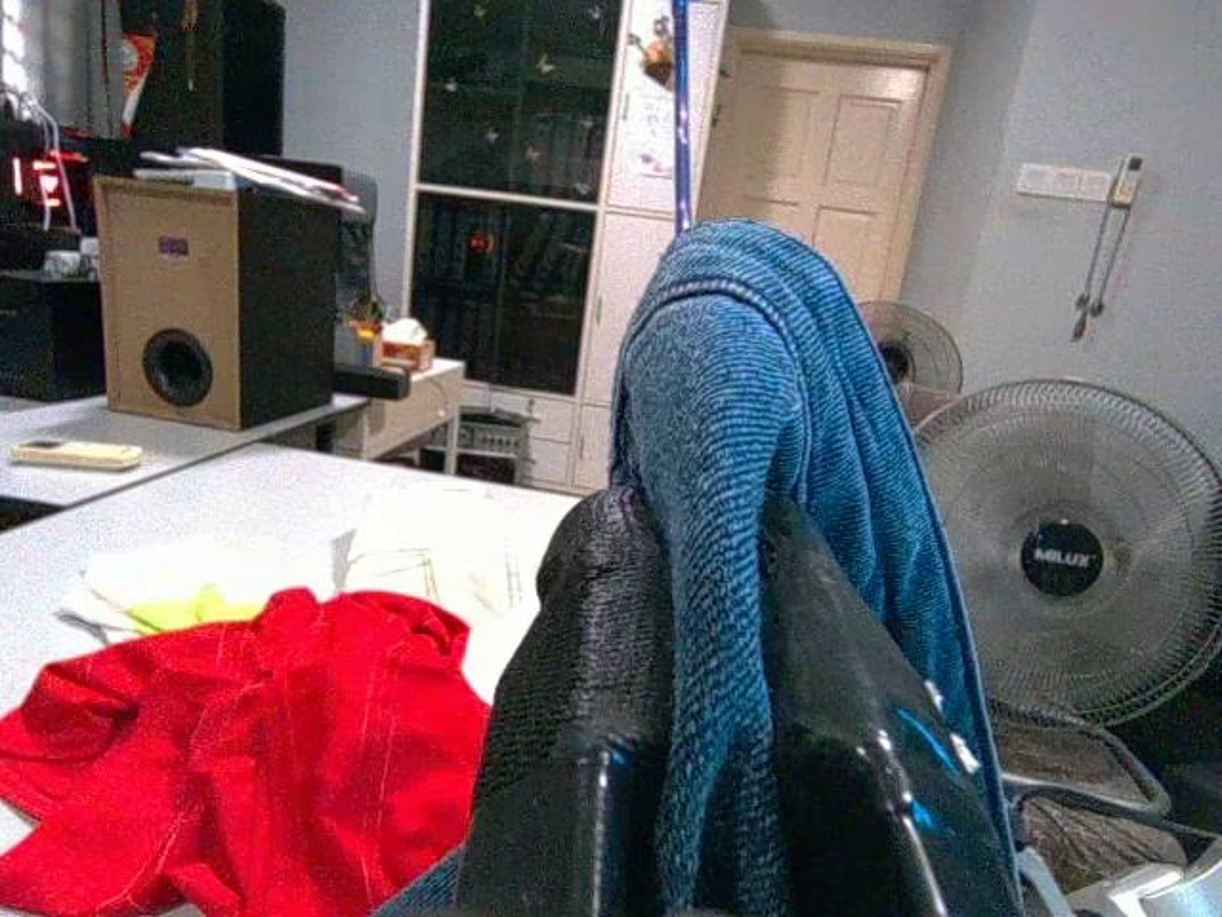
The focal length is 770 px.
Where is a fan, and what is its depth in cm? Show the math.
Pixel: (1079, 501)
Endpoints: (1048, 380), (1139, 716)
Size in pixels = sqrt((1139 - 1048)^2 + (716 - 380)^2) = 348 px
Real size: about 49.6 cm
Distance = focal length * real size / size in pixels = 770 * 49.6 / 348 = 109.7 cm
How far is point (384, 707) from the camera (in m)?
0.442
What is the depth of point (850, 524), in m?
0.100
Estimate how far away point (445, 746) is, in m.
0.441
